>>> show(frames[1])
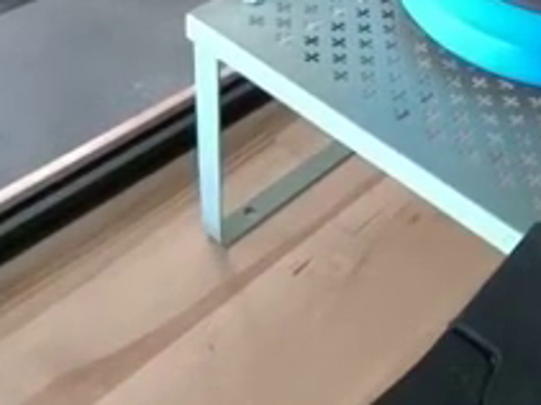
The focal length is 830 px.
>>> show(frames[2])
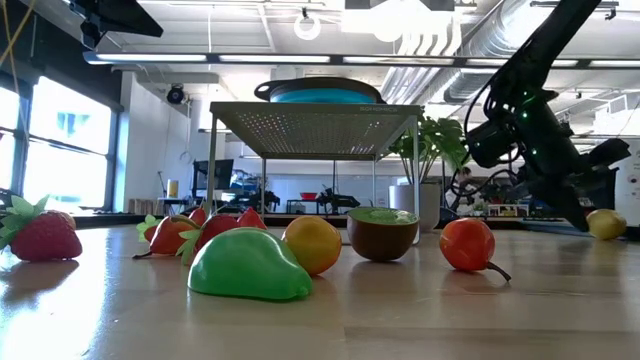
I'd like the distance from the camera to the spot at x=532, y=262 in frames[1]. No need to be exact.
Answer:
Around 89 millimetres.
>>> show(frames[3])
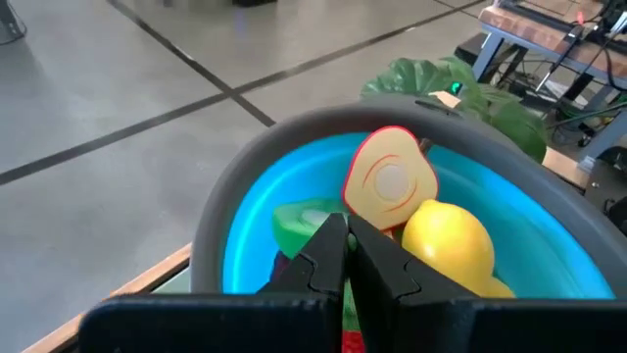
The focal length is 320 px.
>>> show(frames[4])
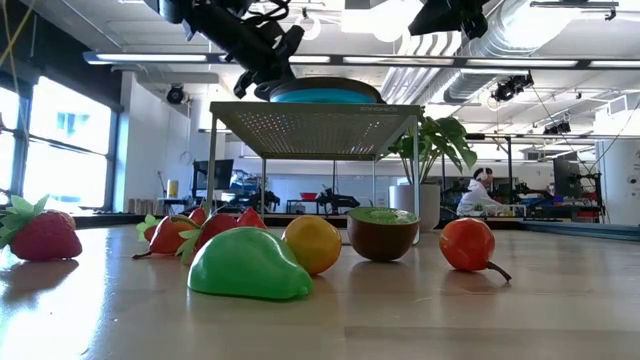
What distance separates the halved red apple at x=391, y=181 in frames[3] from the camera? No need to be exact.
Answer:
It's about 179 millimetres away.
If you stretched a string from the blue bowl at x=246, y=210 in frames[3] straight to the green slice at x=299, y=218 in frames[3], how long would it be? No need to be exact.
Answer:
About 26 millimetres, straight-line.
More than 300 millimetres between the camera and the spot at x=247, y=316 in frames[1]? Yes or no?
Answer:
yes
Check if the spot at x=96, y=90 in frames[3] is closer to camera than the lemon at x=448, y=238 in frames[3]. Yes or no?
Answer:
no
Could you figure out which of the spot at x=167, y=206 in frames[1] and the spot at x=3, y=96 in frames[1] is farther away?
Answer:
The spot at x=3, y=96 in frames[1], it's more distant.
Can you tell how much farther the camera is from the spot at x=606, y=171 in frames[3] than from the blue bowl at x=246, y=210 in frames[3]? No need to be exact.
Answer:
It's 415 millimetres deeper.
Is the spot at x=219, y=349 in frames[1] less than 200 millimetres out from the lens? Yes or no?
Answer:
no
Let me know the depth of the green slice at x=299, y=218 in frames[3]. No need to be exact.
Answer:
It's roughly 154 millimetres from the lens.
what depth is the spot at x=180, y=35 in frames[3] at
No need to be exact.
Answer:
2486 millimetres.
